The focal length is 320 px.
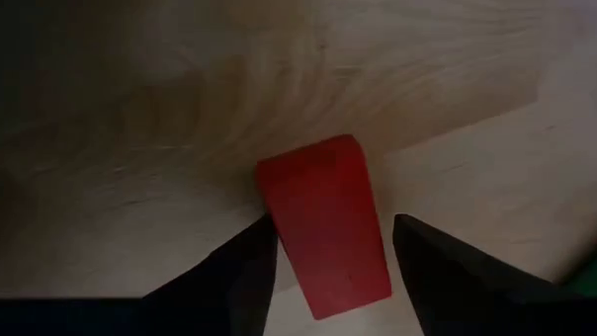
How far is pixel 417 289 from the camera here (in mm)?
87

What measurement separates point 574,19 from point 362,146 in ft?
0.228

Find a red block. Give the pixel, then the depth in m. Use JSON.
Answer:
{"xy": [327, 223], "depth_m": 0.091}

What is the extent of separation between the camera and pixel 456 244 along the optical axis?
0.078m

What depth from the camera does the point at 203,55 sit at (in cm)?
7.8

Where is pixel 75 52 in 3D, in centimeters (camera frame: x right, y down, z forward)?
(-5.1, -2.6, 7.3)

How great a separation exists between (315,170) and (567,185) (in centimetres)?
10.3

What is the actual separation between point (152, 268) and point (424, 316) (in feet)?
0.276

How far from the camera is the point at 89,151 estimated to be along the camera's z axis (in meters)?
0.084

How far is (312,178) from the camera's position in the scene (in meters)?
0.086

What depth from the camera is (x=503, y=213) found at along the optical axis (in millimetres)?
119

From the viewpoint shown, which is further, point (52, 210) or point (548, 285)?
point (52, 210)

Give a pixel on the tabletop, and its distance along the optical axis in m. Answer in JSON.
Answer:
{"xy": [136, 243], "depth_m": 0.099}

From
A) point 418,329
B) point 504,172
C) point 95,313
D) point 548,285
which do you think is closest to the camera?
point 95,313

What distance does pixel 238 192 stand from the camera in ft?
0.314

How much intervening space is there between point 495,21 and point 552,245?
4.06 inches

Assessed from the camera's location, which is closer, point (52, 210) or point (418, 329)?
point (52, 210)

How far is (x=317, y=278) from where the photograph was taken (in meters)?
0.098

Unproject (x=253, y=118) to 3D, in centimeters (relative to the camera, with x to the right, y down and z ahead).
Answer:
(-1.2, -1.3, 8.7)
